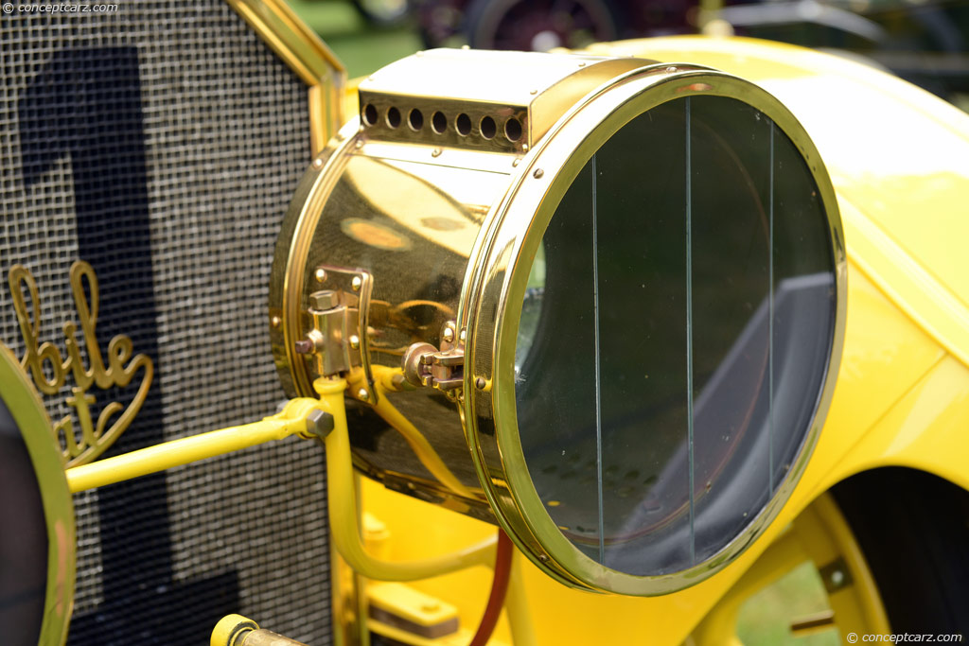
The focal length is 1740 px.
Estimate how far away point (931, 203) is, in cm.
106.2
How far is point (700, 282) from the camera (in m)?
0.953
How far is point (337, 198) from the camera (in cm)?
94.1
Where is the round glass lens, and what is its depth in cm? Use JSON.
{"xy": [675, 336], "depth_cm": 94.8}
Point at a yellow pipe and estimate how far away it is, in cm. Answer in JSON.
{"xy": [193, 448], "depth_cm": 85.3}
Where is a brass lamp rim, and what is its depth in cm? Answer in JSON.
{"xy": [505, 312], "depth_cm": 82.6}
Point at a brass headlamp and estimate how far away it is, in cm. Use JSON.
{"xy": [572, 302], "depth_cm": 90.3}
